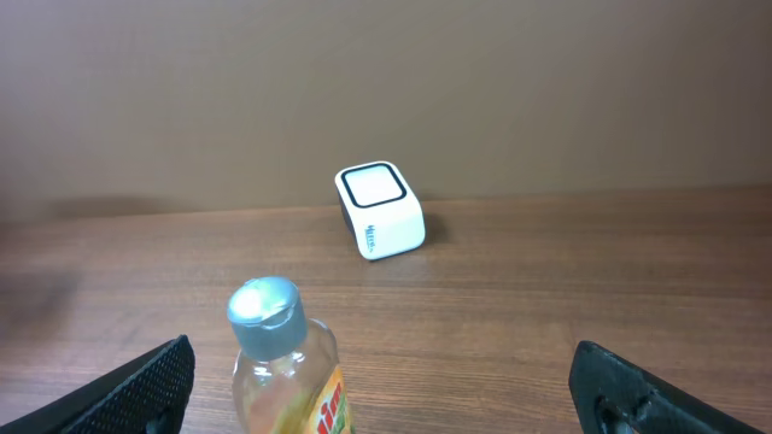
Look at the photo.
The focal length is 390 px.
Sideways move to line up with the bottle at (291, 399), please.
4.1 cm left
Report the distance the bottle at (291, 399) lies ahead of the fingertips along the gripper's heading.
5.3 cm
